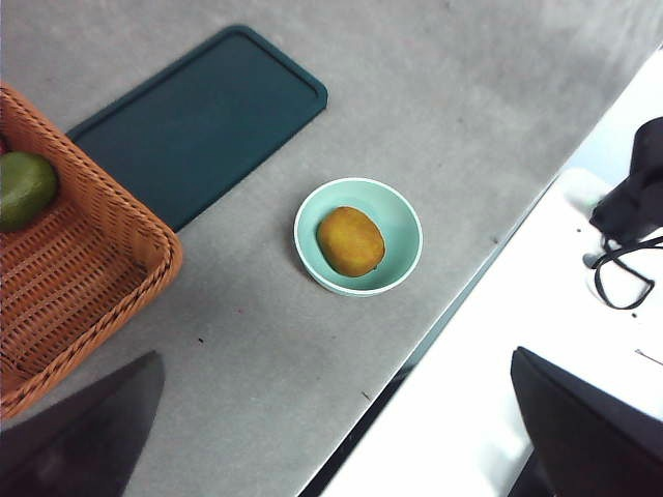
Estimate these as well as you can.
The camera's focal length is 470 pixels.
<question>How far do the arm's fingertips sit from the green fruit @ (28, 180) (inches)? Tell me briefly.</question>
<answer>Around 15.9 inches to the green fruit @ (28, 180).</answer>
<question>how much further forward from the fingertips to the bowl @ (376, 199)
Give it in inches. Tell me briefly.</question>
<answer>Something like 14.0 inches.</answer>
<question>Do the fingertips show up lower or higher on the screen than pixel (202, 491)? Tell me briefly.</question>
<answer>The fingertips are higher in the shot.</answer>
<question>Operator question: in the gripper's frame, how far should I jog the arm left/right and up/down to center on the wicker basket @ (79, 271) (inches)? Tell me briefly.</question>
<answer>Shift 9.3 inches to the left and 3.9 inches down.</answer>
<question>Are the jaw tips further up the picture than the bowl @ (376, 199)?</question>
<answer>No.</answer>
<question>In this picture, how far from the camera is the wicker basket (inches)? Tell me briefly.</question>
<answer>It's 16.9 inches away.</answer>
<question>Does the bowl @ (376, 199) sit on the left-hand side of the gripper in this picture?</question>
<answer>No</answer>
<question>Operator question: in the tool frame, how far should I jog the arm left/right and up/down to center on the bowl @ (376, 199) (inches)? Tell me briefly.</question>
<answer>Move 1.4 inches to the right and 1.9 inches down.</answer>
